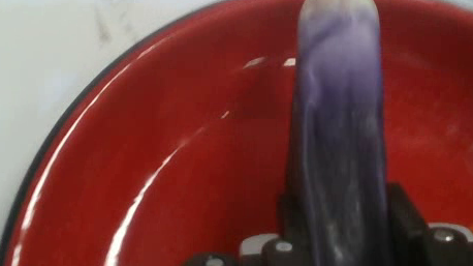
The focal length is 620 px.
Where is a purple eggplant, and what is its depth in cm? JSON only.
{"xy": [337, 137], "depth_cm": 16.9}
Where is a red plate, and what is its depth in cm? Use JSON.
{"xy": [158, 170], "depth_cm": 25.5}
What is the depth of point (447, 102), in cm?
27.5
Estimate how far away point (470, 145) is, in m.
0.270
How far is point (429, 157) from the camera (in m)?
0.268
